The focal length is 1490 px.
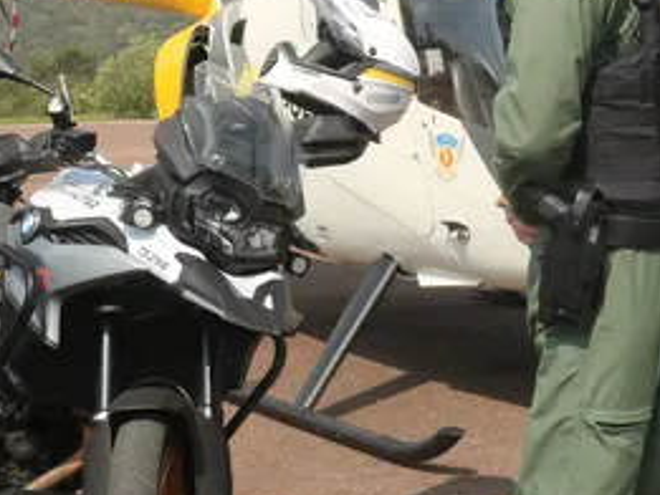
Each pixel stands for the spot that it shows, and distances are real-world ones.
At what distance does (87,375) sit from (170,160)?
1.68 ft

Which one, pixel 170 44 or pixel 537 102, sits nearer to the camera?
pixel 537 102

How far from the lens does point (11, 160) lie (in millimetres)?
4023

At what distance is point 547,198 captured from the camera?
283 centimetres

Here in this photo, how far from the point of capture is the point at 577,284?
2.78m

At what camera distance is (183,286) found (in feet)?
10.3

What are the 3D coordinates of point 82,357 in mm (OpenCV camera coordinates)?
(-532, 240, 3389)

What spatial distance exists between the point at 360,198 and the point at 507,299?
198 cm

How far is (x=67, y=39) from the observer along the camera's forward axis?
186 ft

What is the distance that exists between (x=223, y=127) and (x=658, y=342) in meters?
1.10

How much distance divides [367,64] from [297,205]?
1.19 feet

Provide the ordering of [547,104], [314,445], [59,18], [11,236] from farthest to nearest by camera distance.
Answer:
[59,18] → [314,445] → [11,236] → [547,104]

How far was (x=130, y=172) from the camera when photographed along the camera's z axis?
138 inches

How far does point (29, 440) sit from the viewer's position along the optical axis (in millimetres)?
3504

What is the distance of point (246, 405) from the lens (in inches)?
141

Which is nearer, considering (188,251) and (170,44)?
(188,251)

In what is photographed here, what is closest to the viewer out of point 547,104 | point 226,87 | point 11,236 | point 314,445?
point 547,104

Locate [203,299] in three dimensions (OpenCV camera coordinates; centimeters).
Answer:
(-25, 11, 313)

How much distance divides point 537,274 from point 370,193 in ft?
9.89

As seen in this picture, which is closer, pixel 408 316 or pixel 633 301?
pixel 633 301

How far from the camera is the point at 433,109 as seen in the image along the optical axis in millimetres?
5518

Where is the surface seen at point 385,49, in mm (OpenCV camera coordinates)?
(127, -452, 3422)

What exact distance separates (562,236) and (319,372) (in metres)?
2.62
